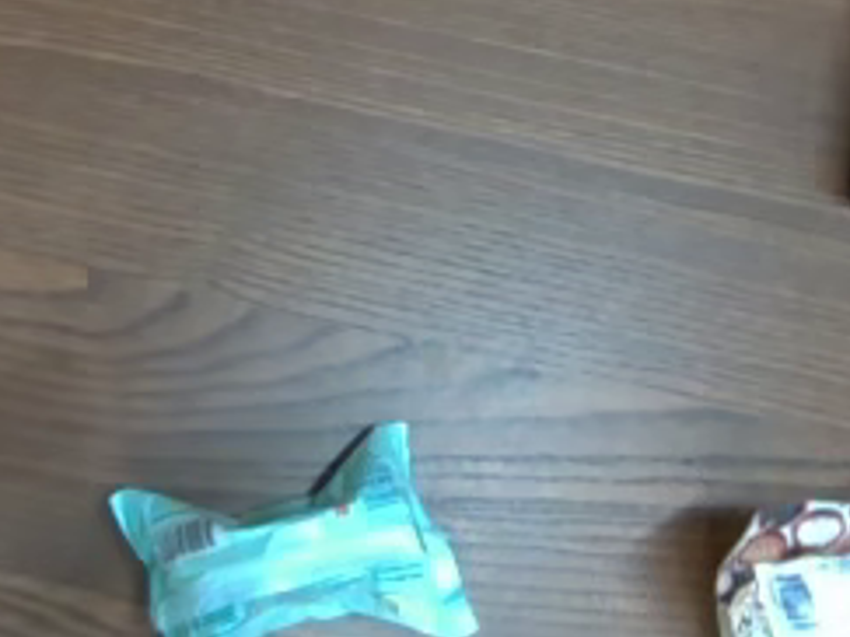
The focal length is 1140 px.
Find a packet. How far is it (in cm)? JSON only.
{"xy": [330, 554], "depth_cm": 40.6}
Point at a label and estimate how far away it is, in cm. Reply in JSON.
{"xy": [837, 607], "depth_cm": 42.1}
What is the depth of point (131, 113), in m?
0.472
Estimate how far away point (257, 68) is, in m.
0.479
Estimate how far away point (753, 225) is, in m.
0.485
